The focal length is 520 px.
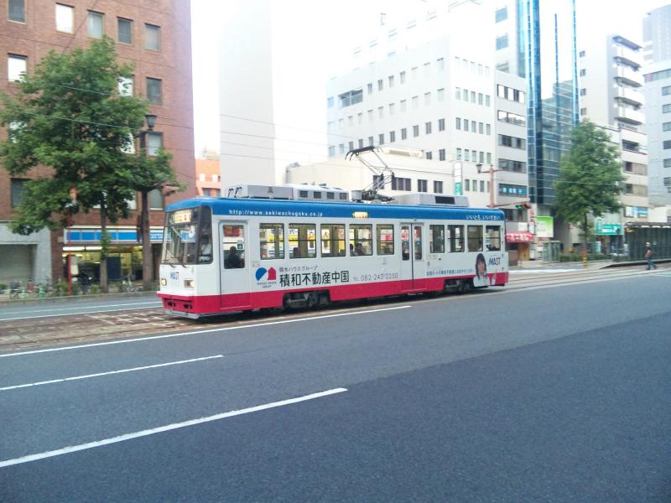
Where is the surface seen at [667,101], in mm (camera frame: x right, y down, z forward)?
(49915, -22654, 78812)

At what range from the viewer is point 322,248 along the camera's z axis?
14086 mm

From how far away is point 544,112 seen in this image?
213 feet

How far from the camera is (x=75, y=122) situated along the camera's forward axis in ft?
71.5

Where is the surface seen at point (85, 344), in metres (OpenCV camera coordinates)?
(-4.70, 1.74, 9.83)

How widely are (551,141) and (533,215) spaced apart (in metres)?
12.5

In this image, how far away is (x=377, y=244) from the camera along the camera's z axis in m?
15.5

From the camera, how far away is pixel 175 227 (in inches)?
505

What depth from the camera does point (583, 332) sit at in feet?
33.8

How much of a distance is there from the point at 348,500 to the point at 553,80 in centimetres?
7129

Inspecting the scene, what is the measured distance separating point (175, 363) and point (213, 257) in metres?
4.34

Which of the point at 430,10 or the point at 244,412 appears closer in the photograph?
the point at 244,412

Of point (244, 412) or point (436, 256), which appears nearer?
point (244, 412)

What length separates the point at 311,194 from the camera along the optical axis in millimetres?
14695

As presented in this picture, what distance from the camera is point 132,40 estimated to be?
104 feet

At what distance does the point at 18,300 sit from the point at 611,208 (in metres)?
50.3

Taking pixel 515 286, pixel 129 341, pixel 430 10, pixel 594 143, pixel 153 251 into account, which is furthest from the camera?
pixel 430 10

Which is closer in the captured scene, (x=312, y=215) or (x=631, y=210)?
(x=312, y=215)

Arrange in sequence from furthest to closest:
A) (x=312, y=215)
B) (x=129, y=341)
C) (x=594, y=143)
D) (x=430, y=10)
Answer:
(x=430, y=10) > (x=594, y=143) > (x=312, y=215) > (x=129, y=341)

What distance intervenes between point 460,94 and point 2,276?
44.9m

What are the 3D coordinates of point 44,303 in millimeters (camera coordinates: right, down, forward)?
(-11982, 2155, 21531)

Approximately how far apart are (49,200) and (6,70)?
35.7 ft

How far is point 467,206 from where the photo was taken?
18.6m
